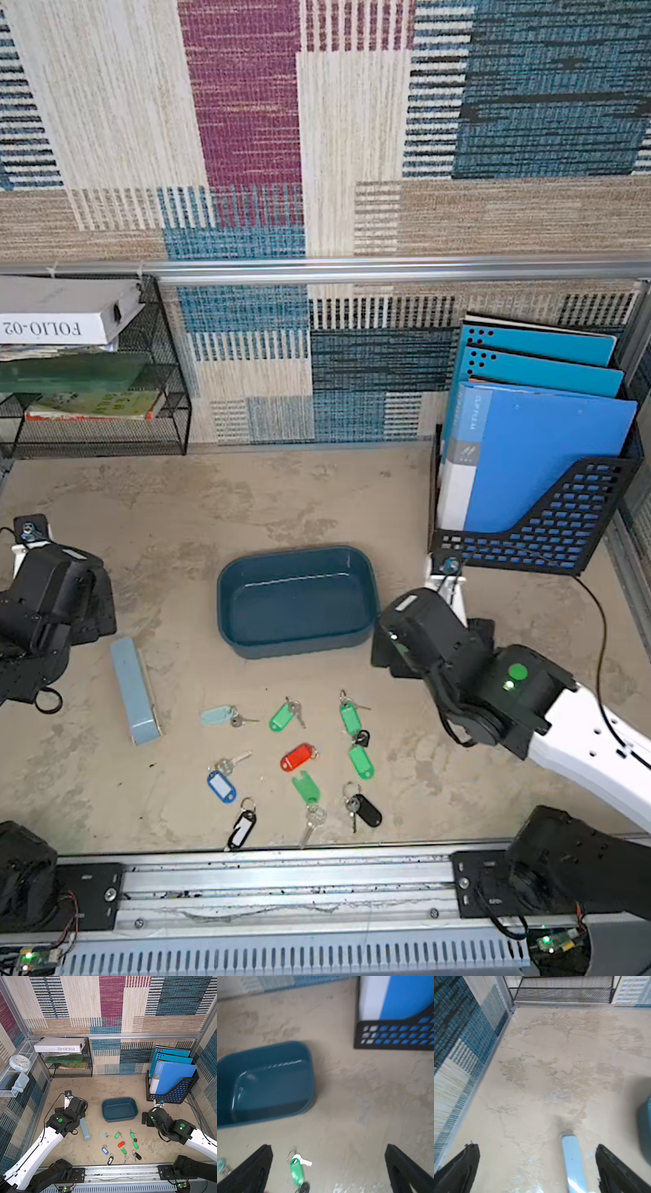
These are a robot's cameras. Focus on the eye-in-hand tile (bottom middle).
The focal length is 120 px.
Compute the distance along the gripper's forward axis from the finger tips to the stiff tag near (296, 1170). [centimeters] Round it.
The stiff tag near (296, 1170): 9 centimeters.

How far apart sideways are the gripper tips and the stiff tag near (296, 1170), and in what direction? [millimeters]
For the stiff tag near (296, 1170): 66 millimeters to the left.

